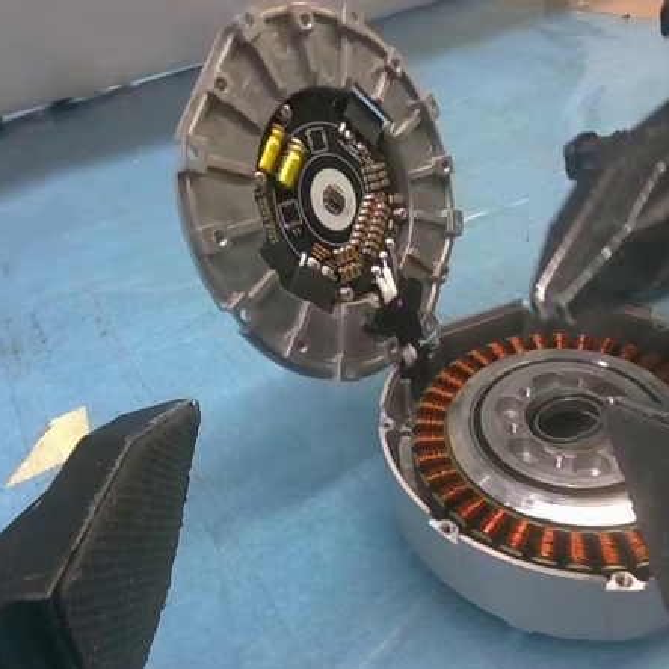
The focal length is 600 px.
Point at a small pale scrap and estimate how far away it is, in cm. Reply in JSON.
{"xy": [65, 431], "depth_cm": 21.7}
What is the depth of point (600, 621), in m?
0.123
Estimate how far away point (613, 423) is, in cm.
9.8
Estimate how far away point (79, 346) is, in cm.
25.8
